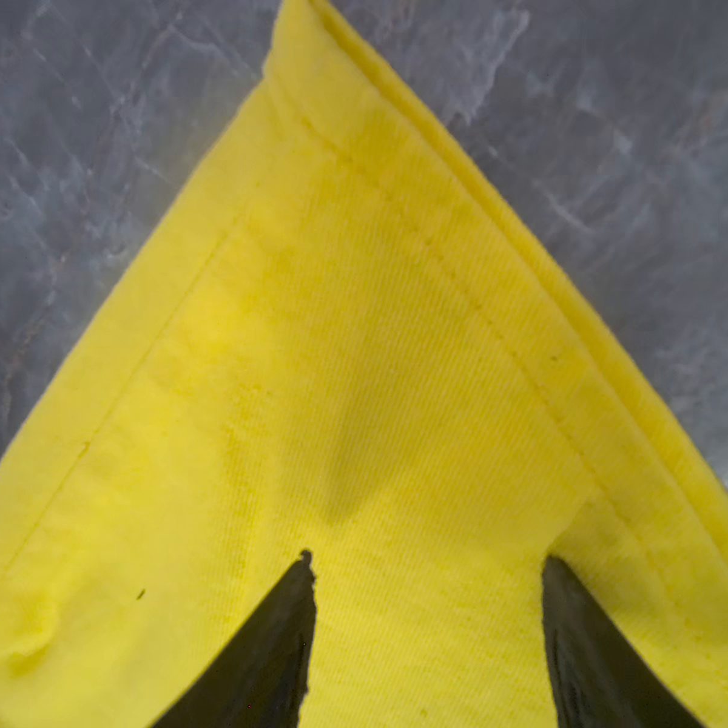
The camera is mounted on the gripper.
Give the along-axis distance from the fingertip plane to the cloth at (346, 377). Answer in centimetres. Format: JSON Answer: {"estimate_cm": 2}
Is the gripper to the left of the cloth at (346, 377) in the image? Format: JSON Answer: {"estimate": false}
